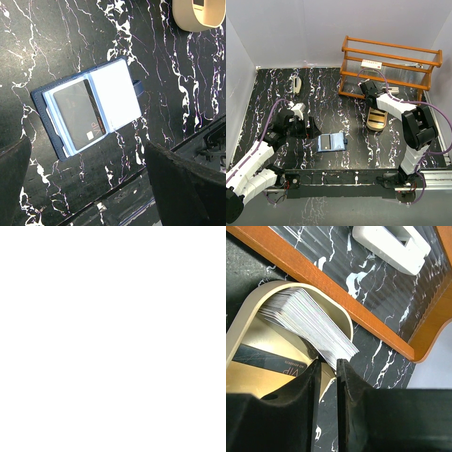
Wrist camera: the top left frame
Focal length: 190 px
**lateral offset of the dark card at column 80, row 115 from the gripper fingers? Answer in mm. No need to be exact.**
10 left

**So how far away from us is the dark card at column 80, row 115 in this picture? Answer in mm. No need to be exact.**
260

